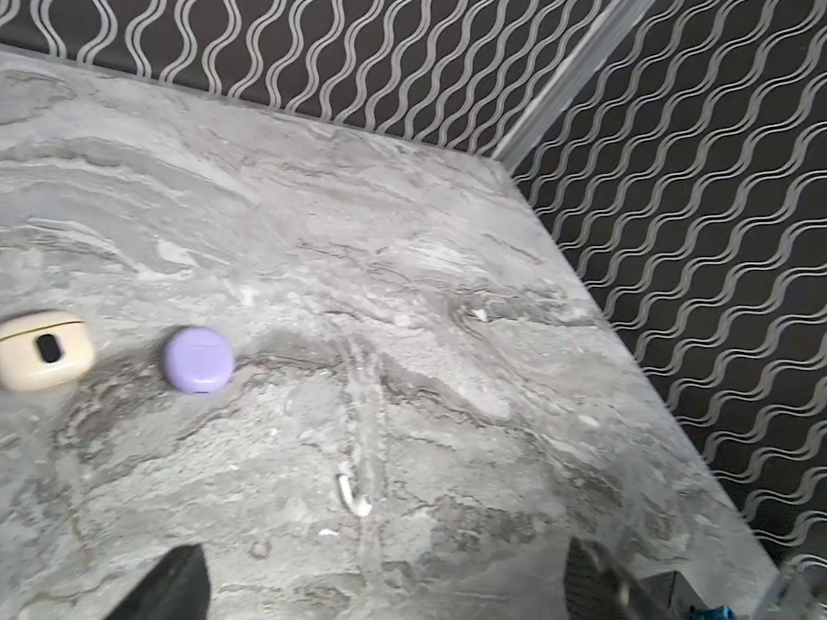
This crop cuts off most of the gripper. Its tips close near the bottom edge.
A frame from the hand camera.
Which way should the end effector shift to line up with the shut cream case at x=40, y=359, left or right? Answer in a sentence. From the hand's current position, the shut cream case at x=40, y=359 is to the left.
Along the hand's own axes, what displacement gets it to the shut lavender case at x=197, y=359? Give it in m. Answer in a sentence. Go 0.137 meters to the left, 0.114 meters down and 0.240 meters forward.
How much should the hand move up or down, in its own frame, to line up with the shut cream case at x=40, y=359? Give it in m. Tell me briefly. Shift 0.080 meters down.
